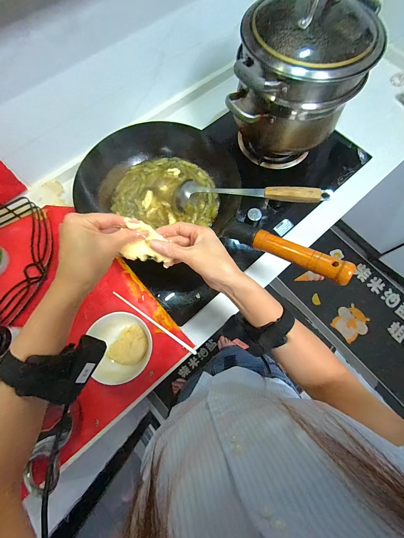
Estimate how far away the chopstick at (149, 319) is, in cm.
55.0
